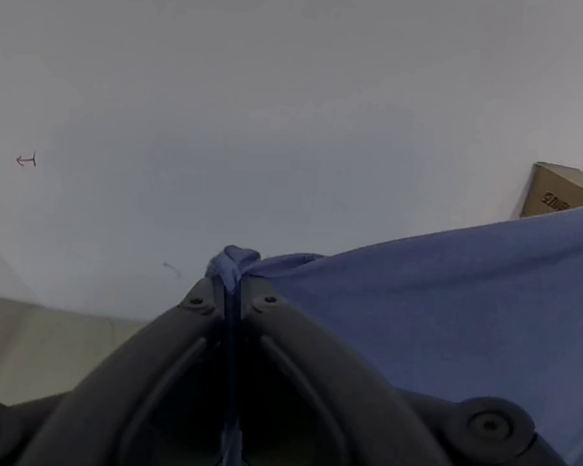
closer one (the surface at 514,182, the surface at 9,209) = surface at 9,209
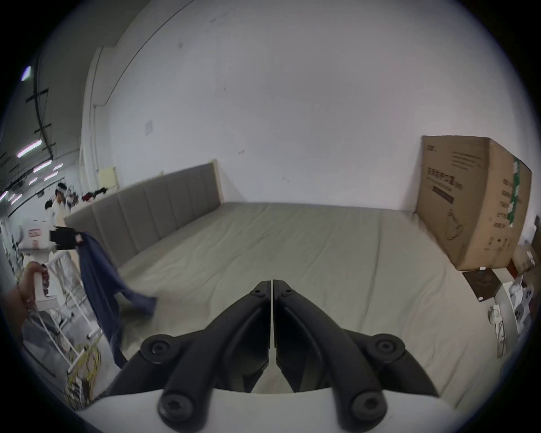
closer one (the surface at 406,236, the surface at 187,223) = surface at 406,236
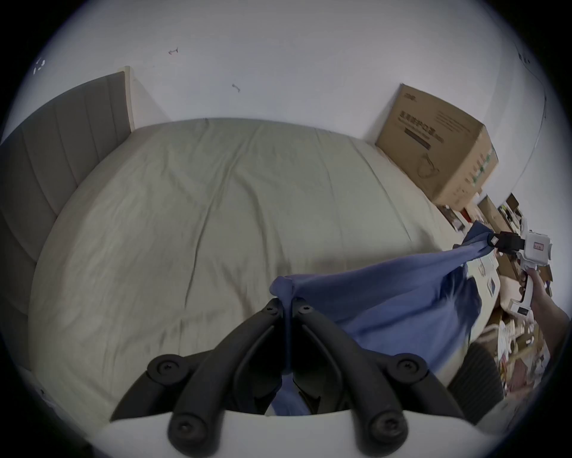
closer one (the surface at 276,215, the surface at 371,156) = surface at 276,215
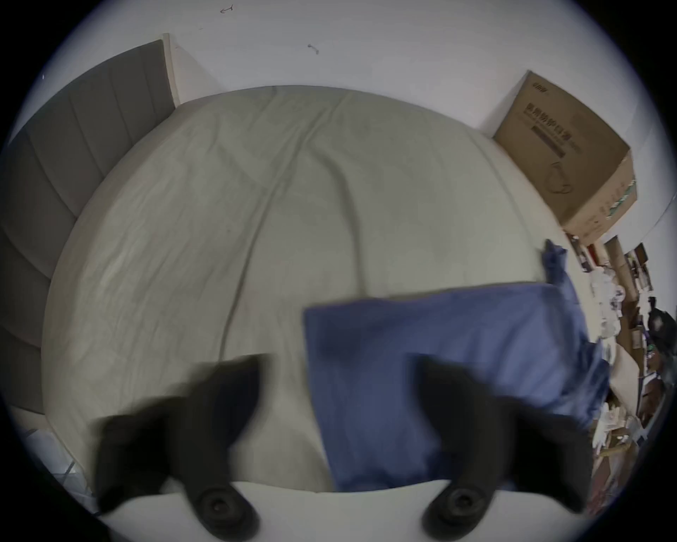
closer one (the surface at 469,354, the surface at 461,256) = surface at 469,354
